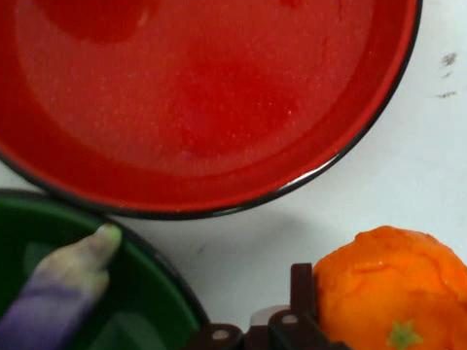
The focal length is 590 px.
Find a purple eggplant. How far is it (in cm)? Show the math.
Position in the image: (42, 320)
Opposite edges: (5, 311), (64, 349)
Apparent size = sqrt((64 - 5)**2 + (349 - 311)**2) = 70 px
Real size ~ 3.0 cm
Distance from the camera = focal length * real size / apparent size = 590 * 3.0 / 70 = 25.3 cm
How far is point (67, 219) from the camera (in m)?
0.276
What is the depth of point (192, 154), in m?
0.311
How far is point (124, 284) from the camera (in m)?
0.284
